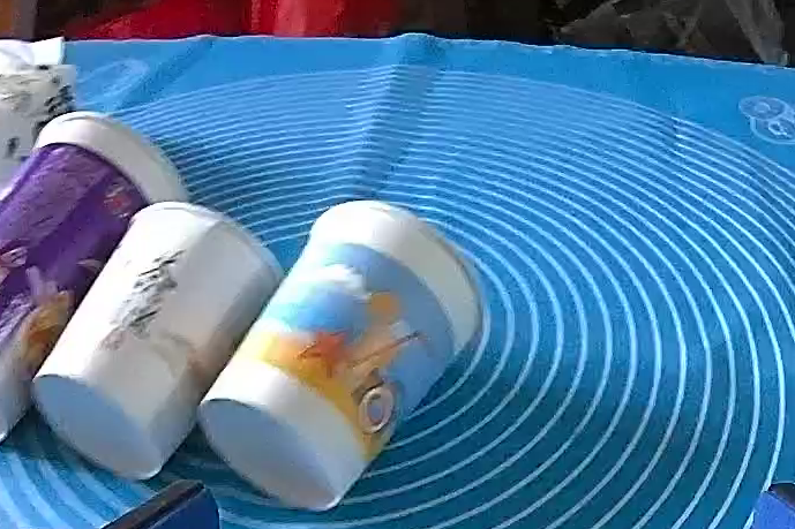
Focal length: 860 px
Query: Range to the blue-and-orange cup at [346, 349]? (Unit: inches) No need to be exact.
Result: 9 in
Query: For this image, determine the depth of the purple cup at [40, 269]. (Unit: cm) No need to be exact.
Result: 27 cm
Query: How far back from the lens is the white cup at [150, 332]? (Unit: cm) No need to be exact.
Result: 24 cm
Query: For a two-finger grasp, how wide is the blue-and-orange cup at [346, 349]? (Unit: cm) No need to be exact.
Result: 5 cm
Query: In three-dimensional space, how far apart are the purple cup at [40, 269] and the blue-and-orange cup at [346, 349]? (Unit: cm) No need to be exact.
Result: 12 cm
